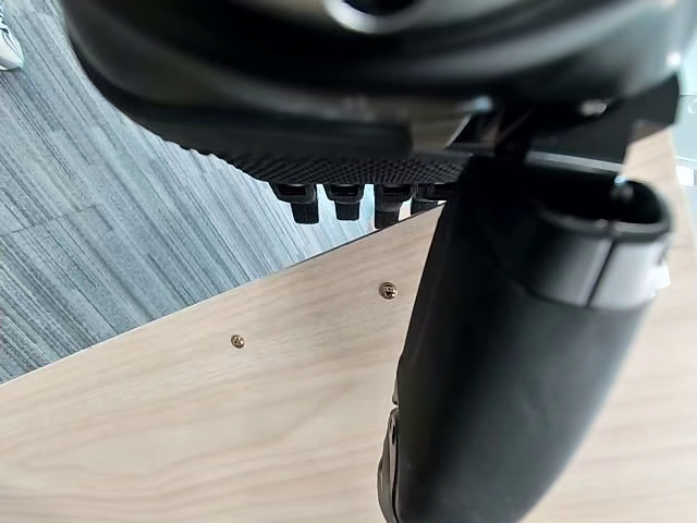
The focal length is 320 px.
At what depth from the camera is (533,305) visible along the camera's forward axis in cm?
4.6

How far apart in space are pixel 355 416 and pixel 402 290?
79 mm

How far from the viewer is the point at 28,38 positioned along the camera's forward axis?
767 millimetres

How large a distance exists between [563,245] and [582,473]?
172 mm

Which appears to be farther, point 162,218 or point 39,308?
point 162,218

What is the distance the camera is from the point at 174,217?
100.3cm

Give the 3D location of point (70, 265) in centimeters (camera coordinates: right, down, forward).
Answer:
(-67.5, -2.8, 74.6)

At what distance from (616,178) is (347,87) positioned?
1.66 inches

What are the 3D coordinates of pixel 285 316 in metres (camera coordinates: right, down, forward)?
(-0.041, 0.021, 0.173)

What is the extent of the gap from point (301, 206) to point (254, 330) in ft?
0.270

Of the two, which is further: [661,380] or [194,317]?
[194,317]

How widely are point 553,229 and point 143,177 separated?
45.51 inches

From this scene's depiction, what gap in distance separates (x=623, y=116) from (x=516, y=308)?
3.1cm

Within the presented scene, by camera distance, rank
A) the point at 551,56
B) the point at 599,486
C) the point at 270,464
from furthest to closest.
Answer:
the point at 270,464
the point at 599,486
the point at 551,56

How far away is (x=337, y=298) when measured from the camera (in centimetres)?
16.4

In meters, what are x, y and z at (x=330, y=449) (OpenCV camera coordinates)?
(-0.019, 0.101, 0.191)

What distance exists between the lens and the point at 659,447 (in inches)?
5.76

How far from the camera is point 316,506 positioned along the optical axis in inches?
8.10

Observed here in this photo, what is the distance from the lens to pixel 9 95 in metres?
0.704

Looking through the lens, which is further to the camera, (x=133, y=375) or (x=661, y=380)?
(x=133, y=375)

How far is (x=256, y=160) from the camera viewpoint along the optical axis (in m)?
0.067

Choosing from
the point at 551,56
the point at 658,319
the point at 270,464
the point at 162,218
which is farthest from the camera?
the point at 162,218

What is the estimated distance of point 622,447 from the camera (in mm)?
150
